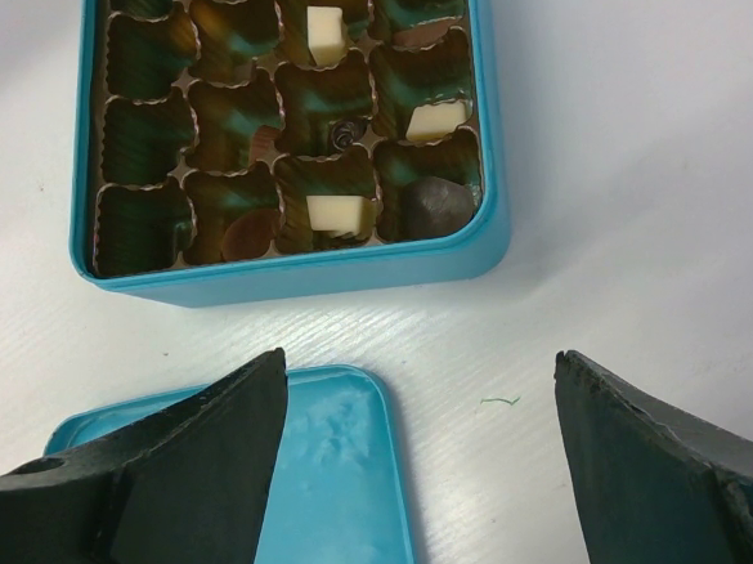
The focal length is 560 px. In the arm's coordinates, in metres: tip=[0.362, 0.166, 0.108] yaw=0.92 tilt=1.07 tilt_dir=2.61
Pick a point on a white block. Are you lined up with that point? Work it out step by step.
White block: at (326, 32)
Spot straight below the gripper: (468, 376)
Error right in the picture ≈ -0.057 m
Error up in the picture ≈ 0.153 m
Picture right, in the arm's axes = (cos(yaw), sin(yaw)) = (cos(0.92), sin(0.92)) = (0.606, 0.796)
Picture up, in the arm's axes = (-sin(yaw), cos(yaw)) = (-0.796, 0.606)
Move = error right · picture right + error up · picture up = -0.057 · (0.606, 0.796) + 0.153 · (-0.796, 0.606) = (-0.156, 0.047) m
Target = tip + move = (0.362, 0.166) + (-0.156, 0.047) = (0.206, 0.213) m
Distance to move = √((-0.156)² + 0.047²) = 0.163 m
Lined up (within 0.02 m)? 0.163 ≥ 0.02, so no
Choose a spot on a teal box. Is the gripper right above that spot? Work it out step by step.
Teal box: at (319, 264)
Spot straight below the gripper: (468, 376)
Error right in the picture ≈ -0.050 m
Error up in the picture ≈ 0.041 m
Picture right, in the arm's axes = (cos(yaw), sin(yaw)) = (cos(0.92), sin(0.92)) = (0.606, 0.796)
Picture up, in the arm's axes = (-sin(yaw), cos(yaw)) = (-0.796, 0.606)
Move = error right · picture right + error up · picture up = -0.050 · (0.606, 0.796) + 0.041 · (-0.796, 0.606) = (-0.063, -0.015) m
Target = tip + move = (0.362, 0.166) + (-0.063, -0.015) = (0.299, 0.151) m
Distance to move = √((-0.063)² + (-0.015)²) = 0.065 m
Lined up (within 0.02 m)? 0.065 ≥ 0.02, so no
